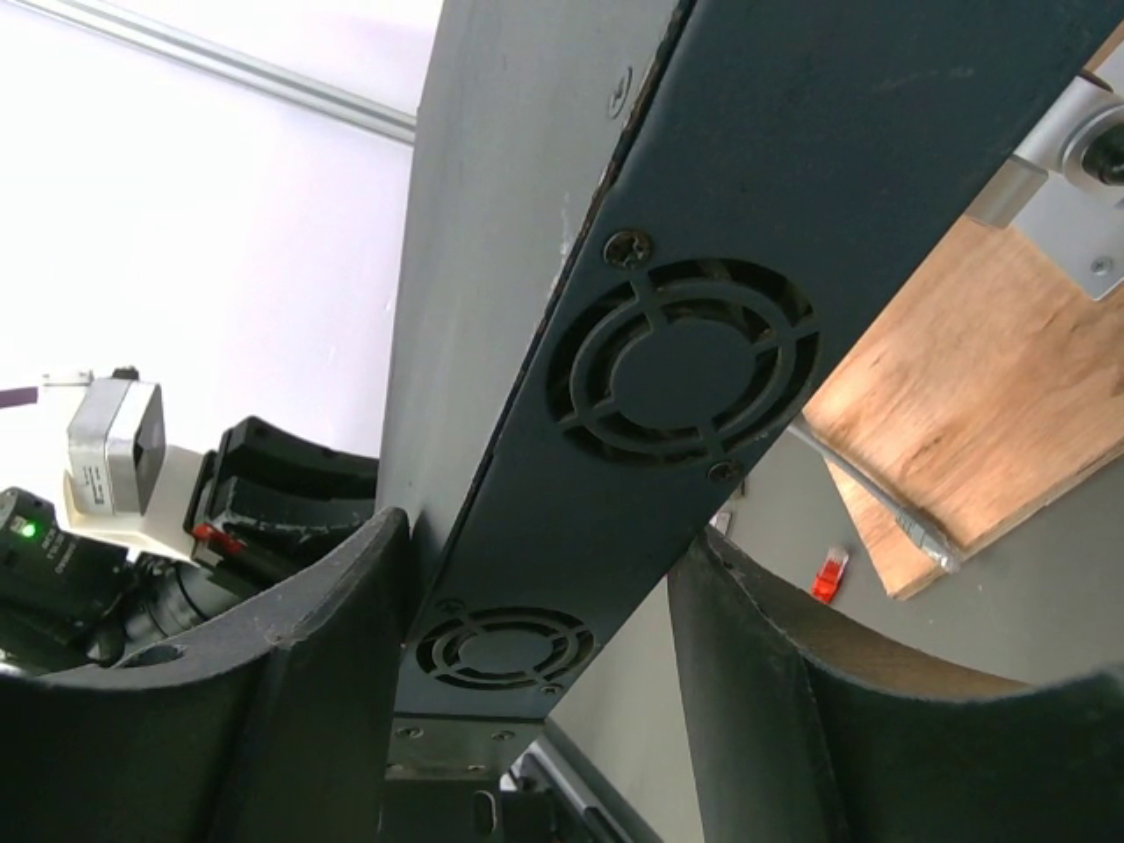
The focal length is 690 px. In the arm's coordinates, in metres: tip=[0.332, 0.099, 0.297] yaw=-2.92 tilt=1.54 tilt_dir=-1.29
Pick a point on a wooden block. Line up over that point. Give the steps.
Wooden block: pixel (977, 399)
Spot straight below the gripper: (544, 520)
Offset right in the image ≈ -0.035 m, ignoring height (the point only appears right of the landing spot because of the viewpoint)
Offset up in the image ≈ 0.152 m
Image right, in the arm's axes = (cos(yaw), sin(yaw)) = (cos(-2.92), sin(-2.92)) = (-0.976, -0.220)
Image up, in the arm's axes = (-sin(yaw), cos(yaw)) = (0.220, -0.976)
Move = offset right * image right + offset up * image up = -0.035 * (-0.976, -0.220) + 0.152 * (0.220, -0.976) = (0.068, -0.141) m
Goal = tip + move = (0.332, 0.099) + (0.068, -0.141) = (0.400, -0.042) m
Length of the move = sqrt(0.068^2 + (-0.141)^2) = 0.157 m
Lined up before the move (within 0.02 m)? 0.157 >= 0.02, so no
